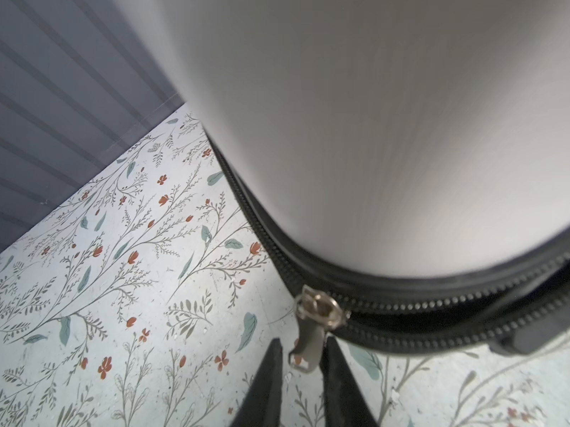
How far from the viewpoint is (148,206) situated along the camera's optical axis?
1.100ft

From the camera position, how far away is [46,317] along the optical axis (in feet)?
1.020

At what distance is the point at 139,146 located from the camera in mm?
430

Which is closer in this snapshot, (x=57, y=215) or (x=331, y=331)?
(x=331, y=331)

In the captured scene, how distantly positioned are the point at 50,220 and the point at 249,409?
0.535 m

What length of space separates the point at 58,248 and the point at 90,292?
0.139m

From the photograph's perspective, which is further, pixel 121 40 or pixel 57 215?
pixel 57 215

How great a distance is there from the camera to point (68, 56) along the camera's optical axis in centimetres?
38.0

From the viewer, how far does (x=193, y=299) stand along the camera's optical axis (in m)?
0.232

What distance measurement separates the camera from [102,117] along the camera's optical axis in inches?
17.45

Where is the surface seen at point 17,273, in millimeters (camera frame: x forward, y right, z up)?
(389, -398, -84)

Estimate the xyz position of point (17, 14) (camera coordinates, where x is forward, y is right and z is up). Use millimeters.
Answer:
(338, -345, 242)

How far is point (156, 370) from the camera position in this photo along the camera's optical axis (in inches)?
8.36

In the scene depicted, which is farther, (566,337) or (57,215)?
(57,215)

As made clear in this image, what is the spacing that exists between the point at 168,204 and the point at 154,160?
0.108 meters

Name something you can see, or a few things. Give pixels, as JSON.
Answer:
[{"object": "zipper", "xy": [477, 314]}]

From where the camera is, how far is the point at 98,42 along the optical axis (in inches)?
15.19

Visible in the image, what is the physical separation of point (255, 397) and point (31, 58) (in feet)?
1.717
